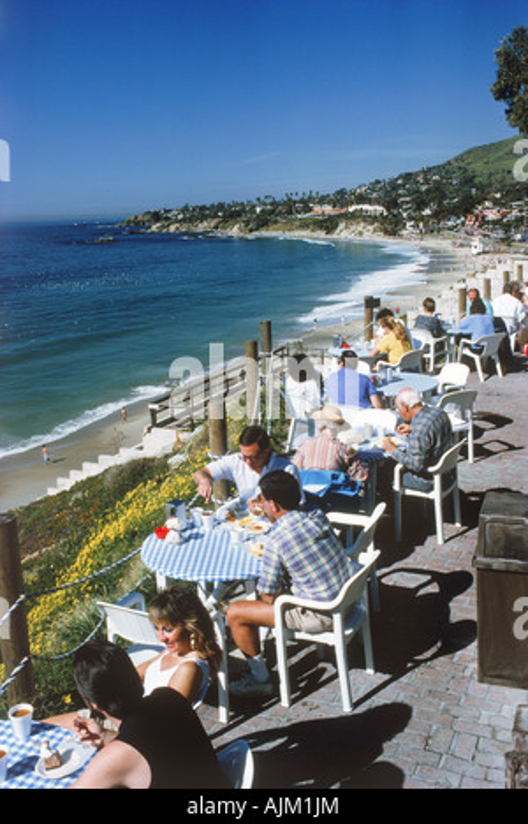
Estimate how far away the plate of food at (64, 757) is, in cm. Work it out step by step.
Edge pixels: (35, 772), (93, 749)
Actual size ≈ 23.1 cm
Apparent size = sqrt((93 - 35)^2 + (772 - 749)^2) = 62 px
Focal length ≈ 710 px
Distance = focal length * actual size / apparent size = 710 * 23.1 / 62 = 264.5 cm
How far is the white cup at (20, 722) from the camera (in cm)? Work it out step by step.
Edge pixels: (21, 703), (21, 741)
Actual size ≈ 15.4 cm
Apparent size = 741 - 703 = 38 px
Distance = focal length * actual size / apparent size = 710 * 15.4 / 38 = 287.7 cm
